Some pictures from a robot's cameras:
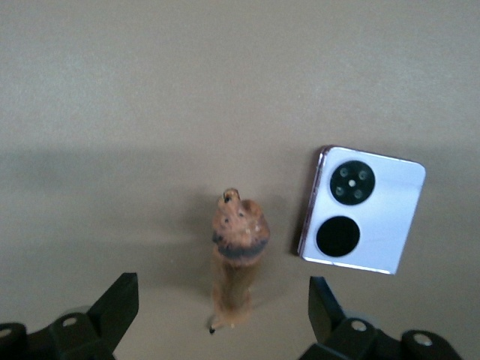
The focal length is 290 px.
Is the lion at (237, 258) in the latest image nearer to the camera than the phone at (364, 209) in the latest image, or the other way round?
The lion.
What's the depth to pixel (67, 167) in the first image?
Roughly 20.7 cm.
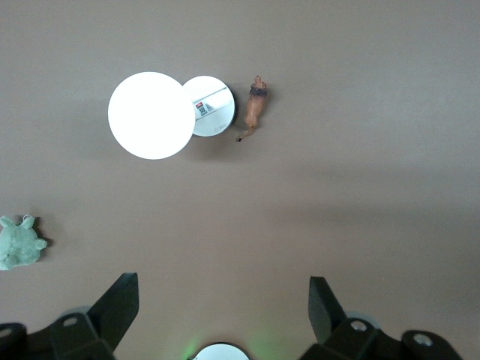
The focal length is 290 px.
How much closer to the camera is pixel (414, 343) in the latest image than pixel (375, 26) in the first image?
10.0 cm.
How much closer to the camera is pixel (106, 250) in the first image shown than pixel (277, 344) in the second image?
49.3 cm.
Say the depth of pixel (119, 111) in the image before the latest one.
Roughly 20.1 cm.
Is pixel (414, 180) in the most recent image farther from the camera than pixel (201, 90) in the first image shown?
Yes.
